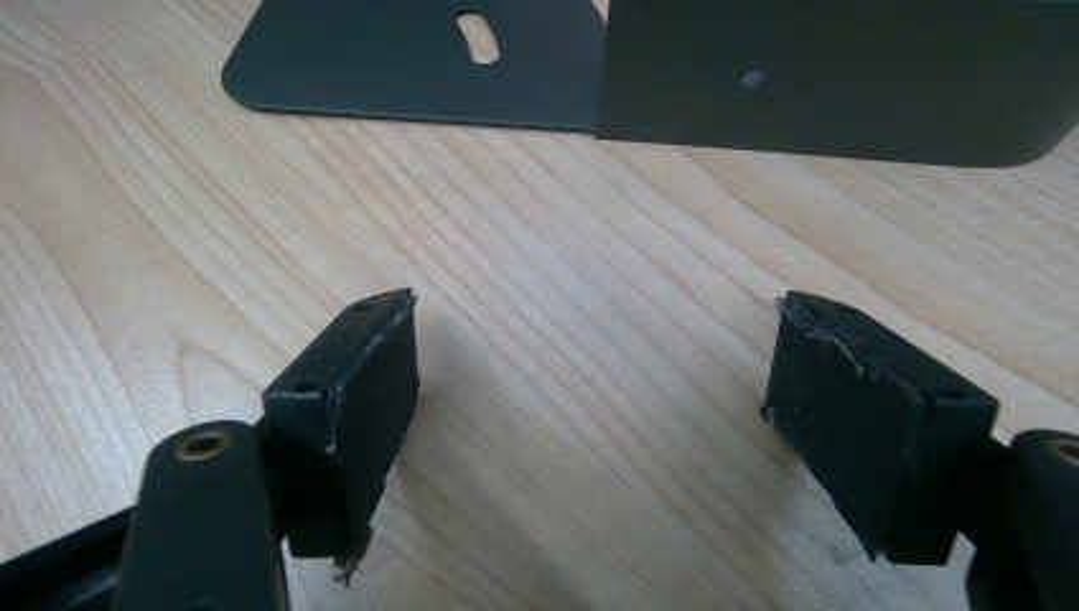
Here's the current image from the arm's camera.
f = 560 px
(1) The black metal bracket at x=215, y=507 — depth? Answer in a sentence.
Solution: Along the camera's viewing axis, the black metal bracket at x=215, y=507 is 6.1 cm out.
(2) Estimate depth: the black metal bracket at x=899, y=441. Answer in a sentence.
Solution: The black metal bracket at x=899, y=441 sits 6.6 cm from the camera.
